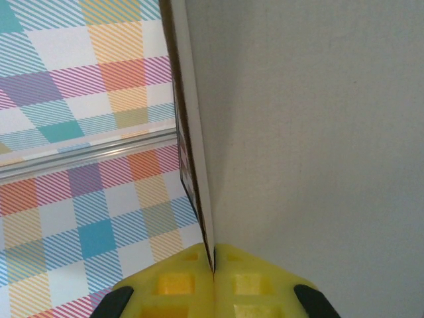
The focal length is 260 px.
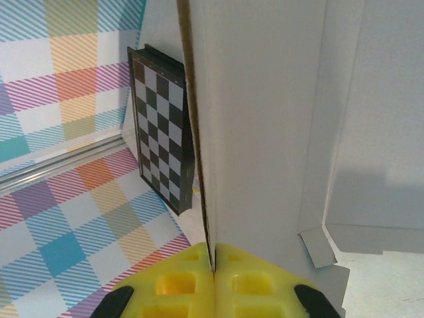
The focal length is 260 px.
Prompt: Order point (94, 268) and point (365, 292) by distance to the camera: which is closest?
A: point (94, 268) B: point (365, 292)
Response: B

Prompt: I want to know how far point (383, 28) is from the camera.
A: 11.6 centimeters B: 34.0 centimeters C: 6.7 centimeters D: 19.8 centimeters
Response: D

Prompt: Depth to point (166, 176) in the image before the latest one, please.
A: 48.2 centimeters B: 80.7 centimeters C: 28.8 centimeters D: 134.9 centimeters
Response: B

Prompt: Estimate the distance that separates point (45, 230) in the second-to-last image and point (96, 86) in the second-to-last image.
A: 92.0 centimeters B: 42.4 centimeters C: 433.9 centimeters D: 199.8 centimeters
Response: B

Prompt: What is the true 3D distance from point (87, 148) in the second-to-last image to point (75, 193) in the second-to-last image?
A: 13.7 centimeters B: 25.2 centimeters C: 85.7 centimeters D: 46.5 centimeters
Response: A

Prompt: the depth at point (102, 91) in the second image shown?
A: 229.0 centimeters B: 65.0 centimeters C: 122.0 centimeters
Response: B

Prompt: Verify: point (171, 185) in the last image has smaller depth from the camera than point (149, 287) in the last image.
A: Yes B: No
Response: B

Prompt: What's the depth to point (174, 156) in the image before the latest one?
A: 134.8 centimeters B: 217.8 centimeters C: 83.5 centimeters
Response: C

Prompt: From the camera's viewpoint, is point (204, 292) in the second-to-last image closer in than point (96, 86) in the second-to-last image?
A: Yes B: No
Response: A

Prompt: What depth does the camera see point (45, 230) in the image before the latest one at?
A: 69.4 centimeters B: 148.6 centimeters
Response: A

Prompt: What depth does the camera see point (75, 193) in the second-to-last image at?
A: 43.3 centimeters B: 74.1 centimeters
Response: B

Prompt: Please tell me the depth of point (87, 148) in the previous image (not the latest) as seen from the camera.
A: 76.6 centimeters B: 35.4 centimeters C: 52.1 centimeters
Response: A

